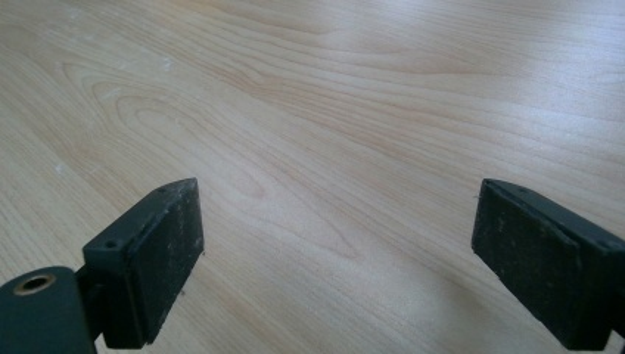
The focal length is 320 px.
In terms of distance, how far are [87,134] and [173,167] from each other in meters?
0.066

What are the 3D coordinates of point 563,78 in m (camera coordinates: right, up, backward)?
(0.133, 0.052, -0.168)

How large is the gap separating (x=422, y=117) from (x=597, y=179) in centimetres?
7.5

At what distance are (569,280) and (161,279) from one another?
0.279 ft

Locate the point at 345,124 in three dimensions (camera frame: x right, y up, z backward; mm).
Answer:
(17, 27, -164)

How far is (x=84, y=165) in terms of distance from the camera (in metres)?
0.166

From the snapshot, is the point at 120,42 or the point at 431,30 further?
the point at 120,42

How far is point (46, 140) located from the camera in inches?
7.16

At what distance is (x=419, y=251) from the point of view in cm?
12.0

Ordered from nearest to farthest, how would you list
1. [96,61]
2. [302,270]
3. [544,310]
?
1. [544,310]
2. [302,270]
3. [96,61]

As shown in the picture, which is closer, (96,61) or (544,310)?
(544,310)

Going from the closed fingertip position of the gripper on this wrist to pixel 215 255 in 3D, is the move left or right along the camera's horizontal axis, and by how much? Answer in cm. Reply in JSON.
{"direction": "left", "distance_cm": 4.7}

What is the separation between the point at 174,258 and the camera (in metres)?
0.078

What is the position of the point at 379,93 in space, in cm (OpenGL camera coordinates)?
(3.7, 4.6, -17.6)

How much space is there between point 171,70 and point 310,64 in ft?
0.306

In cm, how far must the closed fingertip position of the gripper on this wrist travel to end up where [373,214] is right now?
2.7

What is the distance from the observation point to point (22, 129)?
0.625 ft

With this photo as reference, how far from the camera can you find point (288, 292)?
0.379 feet

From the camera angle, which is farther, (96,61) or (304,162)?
(96,61)

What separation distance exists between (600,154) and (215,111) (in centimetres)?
18.6

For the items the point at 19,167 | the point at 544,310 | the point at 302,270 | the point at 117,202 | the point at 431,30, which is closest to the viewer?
the point at 544,310

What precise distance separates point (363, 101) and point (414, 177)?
5.6 centimetres

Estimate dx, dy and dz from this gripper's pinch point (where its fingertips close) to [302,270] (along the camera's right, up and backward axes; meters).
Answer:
(-0.012, -0.029, -0.008)

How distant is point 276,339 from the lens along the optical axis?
10.6 cm

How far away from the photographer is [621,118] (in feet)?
0.483

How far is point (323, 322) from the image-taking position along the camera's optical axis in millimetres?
108

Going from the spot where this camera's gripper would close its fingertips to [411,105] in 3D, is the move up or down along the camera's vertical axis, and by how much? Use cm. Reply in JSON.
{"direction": "up", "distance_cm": 4.4}
